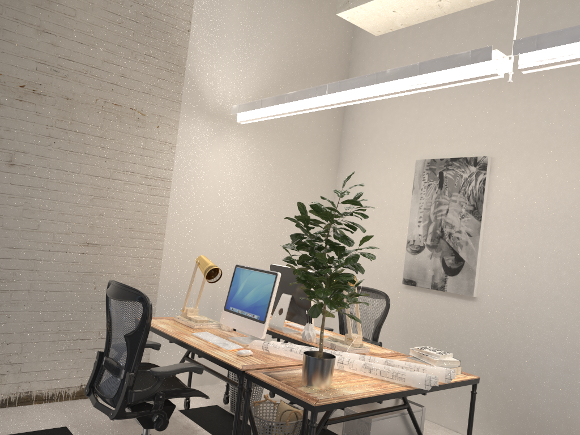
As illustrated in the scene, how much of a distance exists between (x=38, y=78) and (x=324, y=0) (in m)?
3.09

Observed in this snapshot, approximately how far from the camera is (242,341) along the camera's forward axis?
3233mm

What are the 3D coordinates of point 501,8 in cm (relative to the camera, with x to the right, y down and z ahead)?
(182, -186, 431)

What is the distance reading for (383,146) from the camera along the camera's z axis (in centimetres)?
515

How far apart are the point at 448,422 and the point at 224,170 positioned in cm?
296

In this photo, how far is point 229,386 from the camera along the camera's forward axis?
4.00 m

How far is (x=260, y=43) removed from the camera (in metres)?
4.86

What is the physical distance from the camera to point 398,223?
4899 millimetres

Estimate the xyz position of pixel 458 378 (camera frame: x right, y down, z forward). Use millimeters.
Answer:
(991, 899, 2955)

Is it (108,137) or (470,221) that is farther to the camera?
(470,221)

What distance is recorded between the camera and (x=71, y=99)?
378cm

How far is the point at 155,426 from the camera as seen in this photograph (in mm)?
2716

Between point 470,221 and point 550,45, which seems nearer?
point 550,45

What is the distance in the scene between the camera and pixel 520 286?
12.9 feet

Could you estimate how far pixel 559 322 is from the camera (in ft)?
12.1

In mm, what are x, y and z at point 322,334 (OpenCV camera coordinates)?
(157, 535, 2463)

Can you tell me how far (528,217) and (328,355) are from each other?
7.57 ft

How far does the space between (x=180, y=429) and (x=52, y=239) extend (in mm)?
1686

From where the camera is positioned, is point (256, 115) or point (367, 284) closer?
point (256, 115)

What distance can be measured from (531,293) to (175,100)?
10.8 feet

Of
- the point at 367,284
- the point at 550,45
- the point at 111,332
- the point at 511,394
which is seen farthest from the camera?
the point at 367,284

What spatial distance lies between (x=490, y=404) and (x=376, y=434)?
156 centimetres

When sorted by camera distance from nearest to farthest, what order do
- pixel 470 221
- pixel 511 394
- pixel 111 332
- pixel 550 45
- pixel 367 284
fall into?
pixel 550 45, pixel 111 332, pixel 511 394, pixel 470 221, pixel 367 284
